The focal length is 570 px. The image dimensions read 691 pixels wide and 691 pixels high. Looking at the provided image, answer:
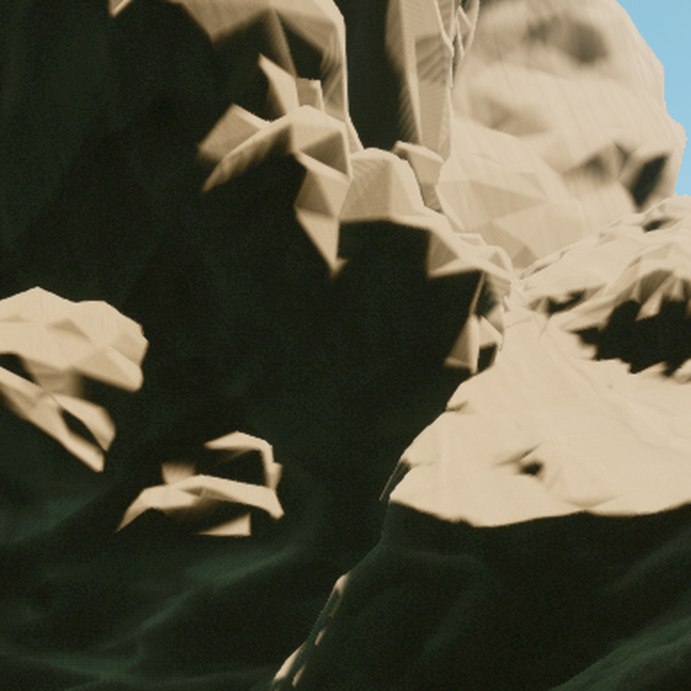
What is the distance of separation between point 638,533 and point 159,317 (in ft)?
30.0

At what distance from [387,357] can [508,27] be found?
1884 cm

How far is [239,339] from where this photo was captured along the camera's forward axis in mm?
12352

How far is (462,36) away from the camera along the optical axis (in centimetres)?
2333

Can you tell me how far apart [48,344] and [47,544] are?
4.69 m

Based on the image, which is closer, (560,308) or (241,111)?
(241,111)

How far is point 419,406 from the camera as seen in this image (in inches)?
519

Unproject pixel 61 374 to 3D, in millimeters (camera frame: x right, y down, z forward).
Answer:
(-4992, 510, 9390)

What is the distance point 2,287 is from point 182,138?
5.19 m

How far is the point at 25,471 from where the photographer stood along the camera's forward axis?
31.2ft

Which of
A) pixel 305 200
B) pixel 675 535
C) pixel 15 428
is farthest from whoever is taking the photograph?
pixel 305 200

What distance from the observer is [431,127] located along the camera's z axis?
61.7ft

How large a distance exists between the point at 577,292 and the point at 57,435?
12.9 meters

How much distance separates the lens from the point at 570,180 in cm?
2455

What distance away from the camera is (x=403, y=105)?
1735 cm

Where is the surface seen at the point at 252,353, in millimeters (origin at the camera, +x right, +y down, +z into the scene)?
(-2106, 216, 12452)

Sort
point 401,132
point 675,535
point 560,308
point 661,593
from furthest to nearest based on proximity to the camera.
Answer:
point 401,132
point 560,308
point 661,593
point 675,535

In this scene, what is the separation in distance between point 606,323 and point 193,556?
10639 millimetres

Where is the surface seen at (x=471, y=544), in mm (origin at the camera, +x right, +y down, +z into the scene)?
(1785, 2922, 8340)

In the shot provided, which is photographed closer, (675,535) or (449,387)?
(675,535)

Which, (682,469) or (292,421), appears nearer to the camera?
(682,469)

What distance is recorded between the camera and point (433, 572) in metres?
9.32

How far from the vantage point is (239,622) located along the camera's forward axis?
12.4m
